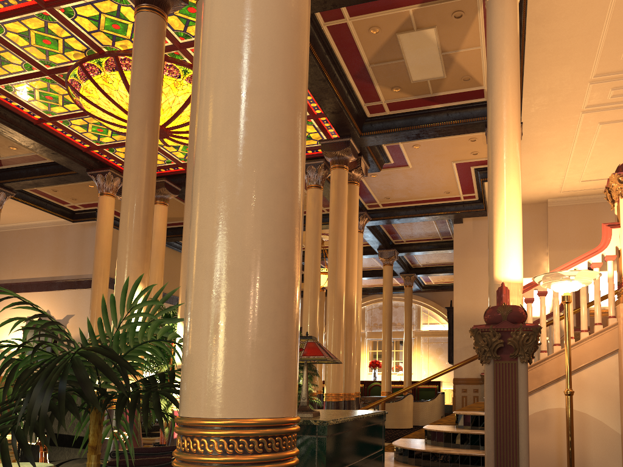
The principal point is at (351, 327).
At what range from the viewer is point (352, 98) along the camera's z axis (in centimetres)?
940

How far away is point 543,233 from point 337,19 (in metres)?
9.53

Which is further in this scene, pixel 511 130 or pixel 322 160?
pixel 322 160

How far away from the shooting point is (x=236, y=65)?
5.12ft

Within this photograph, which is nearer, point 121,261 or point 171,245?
point 121,261

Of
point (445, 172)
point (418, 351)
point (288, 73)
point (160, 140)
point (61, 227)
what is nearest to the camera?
point (288, 73)

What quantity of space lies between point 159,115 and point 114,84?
322 centimetres

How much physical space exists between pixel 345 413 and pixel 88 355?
1813mm

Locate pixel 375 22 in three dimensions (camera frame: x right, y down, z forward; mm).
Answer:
(260, -4354, 7550)

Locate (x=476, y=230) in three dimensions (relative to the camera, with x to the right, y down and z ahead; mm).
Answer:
(3585, -2864, 15524)

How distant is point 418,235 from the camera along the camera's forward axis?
1791 cm

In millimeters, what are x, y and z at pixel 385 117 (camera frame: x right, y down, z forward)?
(559, -4017, 10082)

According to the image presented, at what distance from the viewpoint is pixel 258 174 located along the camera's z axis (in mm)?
1532

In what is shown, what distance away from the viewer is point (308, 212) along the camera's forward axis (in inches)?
450

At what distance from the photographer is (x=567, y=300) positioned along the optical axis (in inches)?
182

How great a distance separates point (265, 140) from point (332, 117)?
28.4 feet

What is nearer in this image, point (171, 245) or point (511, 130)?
point (511, 130)

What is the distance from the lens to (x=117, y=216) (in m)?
16.2

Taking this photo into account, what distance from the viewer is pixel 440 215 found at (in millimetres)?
14955

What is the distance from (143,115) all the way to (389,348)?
13.2 metres

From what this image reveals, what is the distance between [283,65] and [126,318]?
1.01m

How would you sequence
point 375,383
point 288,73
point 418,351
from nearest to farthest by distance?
1. point 288,73
2. point 375,383
3. point 418,351

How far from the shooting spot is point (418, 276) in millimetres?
24397
